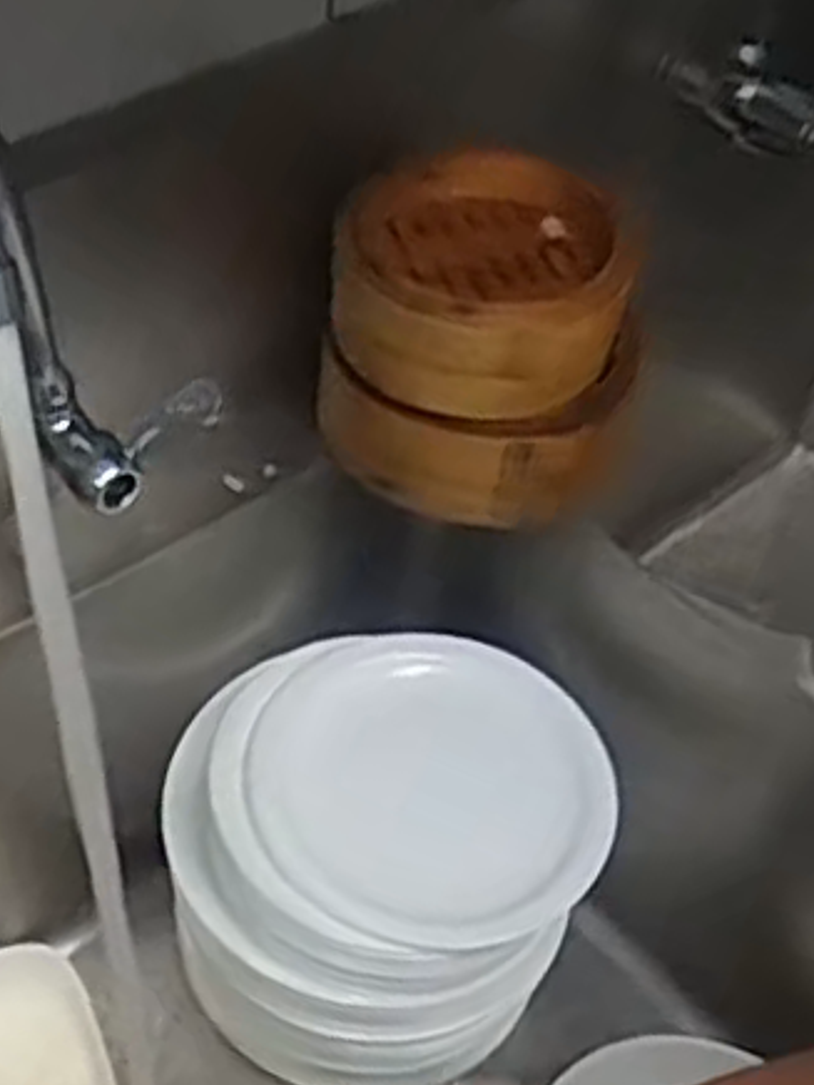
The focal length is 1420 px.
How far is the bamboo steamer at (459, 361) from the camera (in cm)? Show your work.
Edges: (483, 148), (483, 529)
Actual size ≈ 20.0 cm
Apparent size = 529 - 148 = 381 px
Depth = focal length * actual size / apparent size = 1420 * 20.0 / 381 = 74.5 cm
